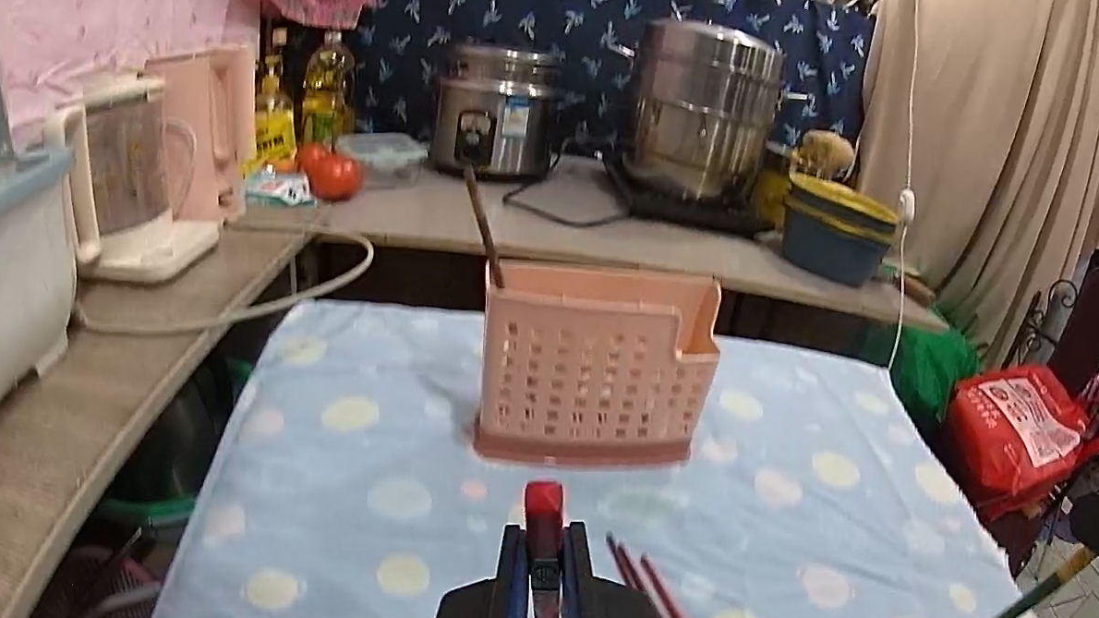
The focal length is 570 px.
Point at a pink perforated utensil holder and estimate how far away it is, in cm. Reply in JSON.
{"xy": [599, 371], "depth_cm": 42.0}
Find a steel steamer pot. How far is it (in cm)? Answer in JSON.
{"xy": [706, 108], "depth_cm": 85.0}
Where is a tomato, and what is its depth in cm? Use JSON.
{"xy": [333, 170], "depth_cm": 82.2}
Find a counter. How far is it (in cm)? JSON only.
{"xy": [636, 228], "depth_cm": 92.7}
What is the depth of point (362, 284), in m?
0.859
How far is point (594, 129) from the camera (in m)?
1.260
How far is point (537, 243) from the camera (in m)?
0.798
